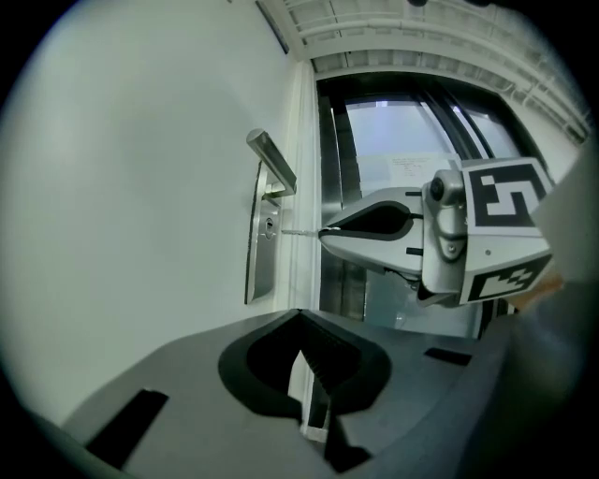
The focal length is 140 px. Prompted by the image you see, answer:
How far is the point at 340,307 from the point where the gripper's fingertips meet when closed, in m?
0.58

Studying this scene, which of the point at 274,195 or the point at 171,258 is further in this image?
the point at 274,195

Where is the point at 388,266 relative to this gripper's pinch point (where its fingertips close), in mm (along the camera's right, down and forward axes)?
(65, -32, -7)

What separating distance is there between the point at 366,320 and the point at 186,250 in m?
0.70

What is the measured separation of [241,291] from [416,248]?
8.47 inches

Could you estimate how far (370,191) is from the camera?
64.3 centimetres

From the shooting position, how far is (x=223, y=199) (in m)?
0.17

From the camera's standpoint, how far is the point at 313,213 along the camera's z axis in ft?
1.20

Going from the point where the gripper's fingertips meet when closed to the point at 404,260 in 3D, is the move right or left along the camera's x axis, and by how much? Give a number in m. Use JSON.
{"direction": "right", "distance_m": 0.073}

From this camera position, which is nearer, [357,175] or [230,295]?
[230,295]

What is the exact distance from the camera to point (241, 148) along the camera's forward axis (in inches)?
7.46

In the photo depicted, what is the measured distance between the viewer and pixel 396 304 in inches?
20.59

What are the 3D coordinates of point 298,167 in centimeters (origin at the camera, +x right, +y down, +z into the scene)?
(-0.4, -17.9, 32.9)

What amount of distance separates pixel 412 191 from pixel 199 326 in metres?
0.27

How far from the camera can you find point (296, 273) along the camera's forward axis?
0.29m

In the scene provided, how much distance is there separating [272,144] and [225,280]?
0.18 metres

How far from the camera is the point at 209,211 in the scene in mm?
147

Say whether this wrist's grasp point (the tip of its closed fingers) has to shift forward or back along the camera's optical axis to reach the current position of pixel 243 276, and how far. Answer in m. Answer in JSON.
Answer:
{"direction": "forward", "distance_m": 0.090}

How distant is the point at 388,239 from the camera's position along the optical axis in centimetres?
10.9

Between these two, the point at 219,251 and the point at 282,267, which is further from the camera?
the point at 282,267

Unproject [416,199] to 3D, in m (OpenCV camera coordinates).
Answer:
(0.112, -0.039, 0.111)

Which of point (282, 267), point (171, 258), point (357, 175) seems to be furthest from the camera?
point (357, 175)

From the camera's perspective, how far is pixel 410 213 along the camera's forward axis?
4.27 inches

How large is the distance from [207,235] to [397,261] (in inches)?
7.44

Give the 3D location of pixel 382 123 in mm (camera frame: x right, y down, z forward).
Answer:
(526, -745, 669)

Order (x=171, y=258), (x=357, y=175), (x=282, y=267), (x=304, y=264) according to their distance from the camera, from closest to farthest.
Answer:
(x=171, y=258)
(x=282, y=267)
(x=304, y=264)
(x=357, y=175)

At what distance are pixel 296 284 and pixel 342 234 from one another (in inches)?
7.62
